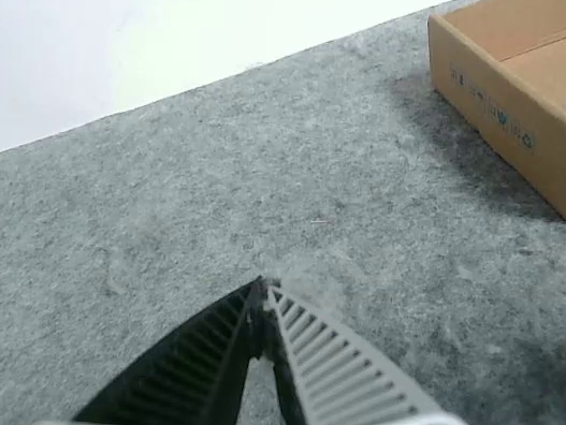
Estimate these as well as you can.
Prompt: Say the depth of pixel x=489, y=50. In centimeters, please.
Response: 35.0 centimetres

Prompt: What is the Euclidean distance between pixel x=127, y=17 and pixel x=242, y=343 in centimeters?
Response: 39.3 centimetres

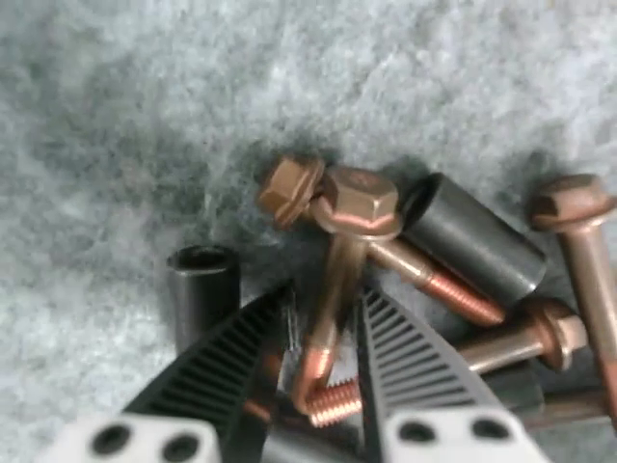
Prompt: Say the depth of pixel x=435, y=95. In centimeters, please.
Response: 10.2 centimetres

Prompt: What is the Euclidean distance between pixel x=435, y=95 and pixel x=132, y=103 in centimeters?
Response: 7.1 centimetres

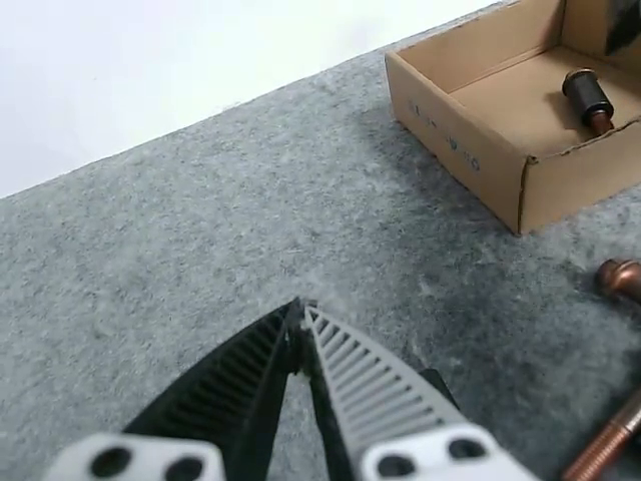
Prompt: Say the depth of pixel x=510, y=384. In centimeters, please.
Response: 20.3 centimetres

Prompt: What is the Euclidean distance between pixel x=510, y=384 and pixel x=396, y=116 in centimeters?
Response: 24.7 centimetres

